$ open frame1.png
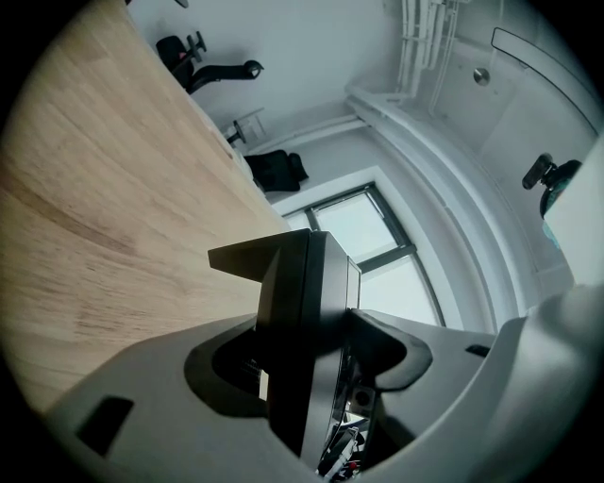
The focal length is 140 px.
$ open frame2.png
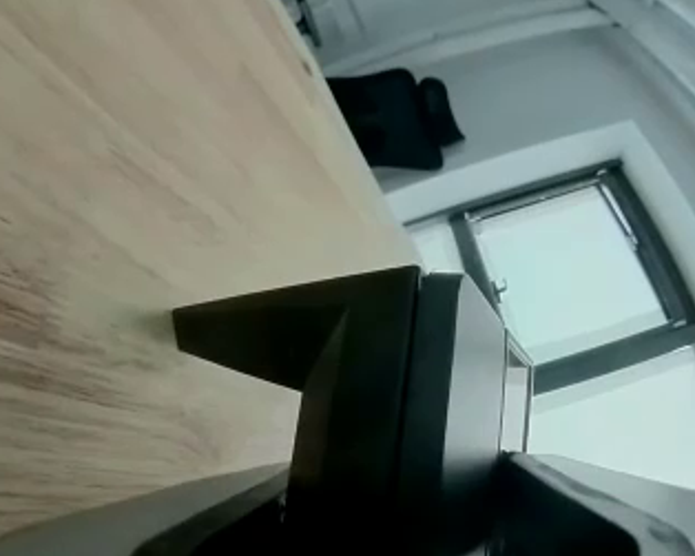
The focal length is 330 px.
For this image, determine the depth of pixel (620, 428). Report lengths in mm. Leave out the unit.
1009

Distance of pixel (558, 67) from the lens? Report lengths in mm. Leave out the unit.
1377

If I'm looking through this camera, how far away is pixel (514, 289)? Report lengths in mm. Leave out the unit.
1410

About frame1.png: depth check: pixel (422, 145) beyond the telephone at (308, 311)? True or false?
true

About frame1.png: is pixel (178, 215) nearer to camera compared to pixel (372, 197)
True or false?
true

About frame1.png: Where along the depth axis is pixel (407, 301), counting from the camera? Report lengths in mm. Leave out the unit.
1216

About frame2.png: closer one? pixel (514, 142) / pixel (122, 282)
pixel (122, 282)

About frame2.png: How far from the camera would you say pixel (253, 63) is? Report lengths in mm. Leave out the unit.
237

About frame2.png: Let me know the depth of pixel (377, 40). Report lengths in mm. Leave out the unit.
1774

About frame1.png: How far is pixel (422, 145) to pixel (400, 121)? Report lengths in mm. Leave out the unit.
305

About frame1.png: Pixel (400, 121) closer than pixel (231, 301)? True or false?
false

